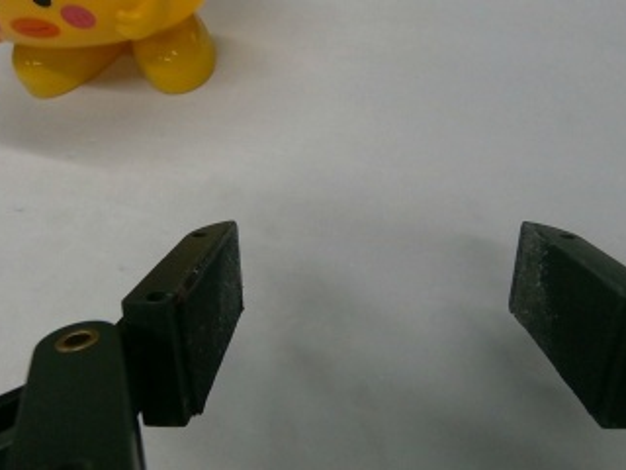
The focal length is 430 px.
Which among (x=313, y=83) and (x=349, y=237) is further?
(x=313, y=83)

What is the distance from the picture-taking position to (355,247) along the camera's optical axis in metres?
0.13

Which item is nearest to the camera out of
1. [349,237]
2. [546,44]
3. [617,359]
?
[617,359]

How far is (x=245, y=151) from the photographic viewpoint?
0.519 feet

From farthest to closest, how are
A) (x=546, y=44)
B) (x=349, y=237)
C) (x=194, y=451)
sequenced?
(x=546, y=44) > (x=349, y=237) > (x=194, y=451)

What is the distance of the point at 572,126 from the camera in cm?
14.1

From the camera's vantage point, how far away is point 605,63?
0.15 meters

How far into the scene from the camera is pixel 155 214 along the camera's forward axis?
0.15 metres

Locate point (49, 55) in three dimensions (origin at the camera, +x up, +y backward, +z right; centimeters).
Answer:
(7.5, -18.5, -11.0)

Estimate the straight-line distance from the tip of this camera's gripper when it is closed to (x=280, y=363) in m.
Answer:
0.04

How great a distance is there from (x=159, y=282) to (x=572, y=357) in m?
0.07

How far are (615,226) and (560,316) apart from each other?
0.06 meters

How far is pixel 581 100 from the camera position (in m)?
0.15

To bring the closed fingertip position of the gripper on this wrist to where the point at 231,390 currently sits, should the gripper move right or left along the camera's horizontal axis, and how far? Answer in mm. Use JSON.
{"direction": "left", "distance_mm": 38}

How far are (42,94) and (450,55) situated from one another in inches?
6.91

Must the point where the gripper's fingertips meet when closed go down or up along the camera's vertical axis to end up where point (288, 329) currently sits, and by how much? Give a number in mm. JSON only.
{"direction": "down", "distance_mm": 20}

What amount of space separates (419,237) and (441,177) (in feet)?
0.08

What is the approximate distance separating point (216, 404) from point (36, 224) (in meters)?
0.10

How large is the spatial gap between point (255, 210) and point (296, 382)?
2.30 inches

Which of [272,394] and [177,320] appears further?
[272,394]

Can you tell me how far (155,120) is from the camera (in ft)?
0.57

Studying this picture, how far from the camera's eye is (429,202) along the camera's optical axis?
135 millimetres

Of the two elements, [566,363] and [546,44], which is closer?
[566,363]

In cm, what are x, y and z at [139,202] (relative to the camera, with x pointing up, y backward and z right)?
(1.1, -15.3, -6.0)

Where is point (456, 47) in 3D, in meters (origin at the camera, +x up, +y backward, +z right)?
(0.077, -0.170, 0.059)

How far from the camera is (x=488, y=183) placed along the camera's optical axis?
5.31 inches

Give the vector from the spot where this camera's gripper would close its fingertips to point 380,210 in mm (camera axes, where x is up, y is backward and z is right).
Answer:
(14, -25, 5)
